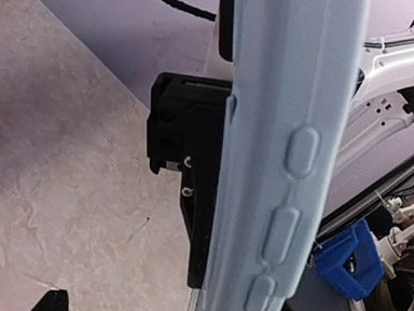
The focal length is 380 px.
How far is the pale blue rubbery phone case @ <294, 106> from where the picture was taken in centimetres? About 4.4 cm.
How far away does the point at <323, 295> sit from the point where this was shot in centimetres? About 77.1 cm.
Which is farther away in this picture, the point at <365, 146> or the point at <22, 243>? The point at <365, 146>.
